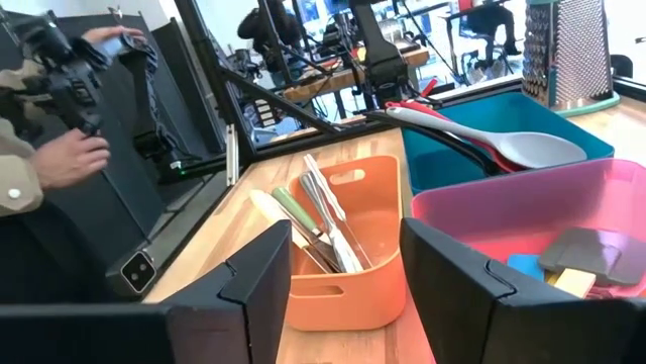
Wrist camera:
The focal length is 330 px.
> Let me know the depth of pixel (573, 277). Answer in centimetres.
approx. 23.7 cm
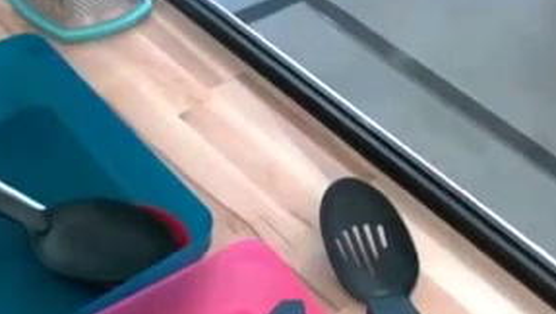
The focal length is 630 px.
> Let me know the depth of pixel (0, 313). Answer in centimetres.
approx. 42.6 cm
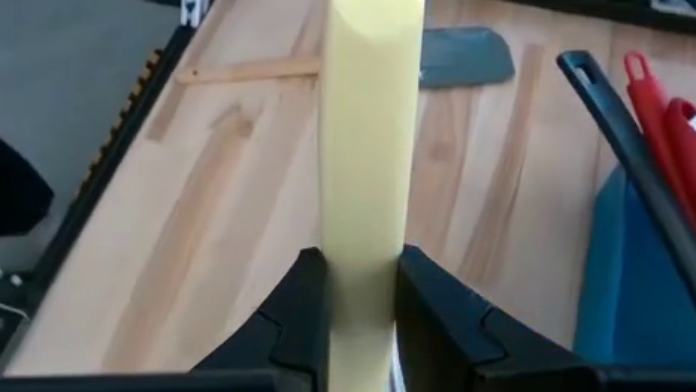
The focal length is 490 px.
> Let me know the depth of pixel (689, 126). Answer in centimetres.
approx. 29.9 cm
